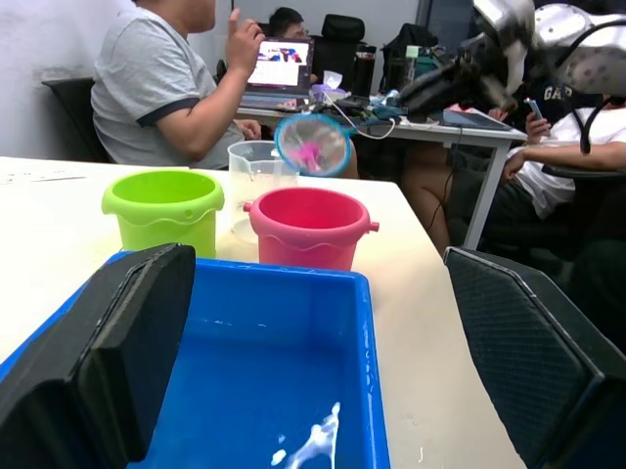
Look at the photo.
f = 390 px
1. Which of the spot at [528, 429] and the spot at [360, 232] is the camera farther from?
spot at [360, 232]
2. How far is the spot at [281, 246] from where the picture was taken? [cm] No need to be exact. Just the number.
36
3. depth from camera for the spot at [184, 123]
[cm] No need to be exact. Just the number.
92
4. Straight-line distance, the spot at [281, 246] to the spot at [360, 232]? [cm] No need to be exact. Just the number.
8
5. Where along the depth axis is the spot at [585, 62], counting from the camera? [cm] No need to be exact. Just the number.
35
6. Please tell me the depth of the spot at [482, 76] as seen from the camera. [cm] No need to be exact. Just the number.
36
